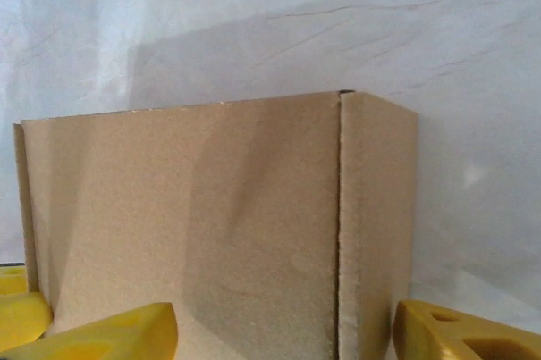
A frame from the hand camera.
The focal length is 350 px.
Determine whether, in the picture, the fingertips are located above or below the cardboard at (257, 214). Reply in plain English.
The fingertips appear below the cardboard at (257, 214) in the picture.
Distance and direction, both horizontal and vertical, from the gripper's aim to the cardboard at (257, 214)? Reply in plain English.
Go 0.2 inches to the left and 1.2 inches up.
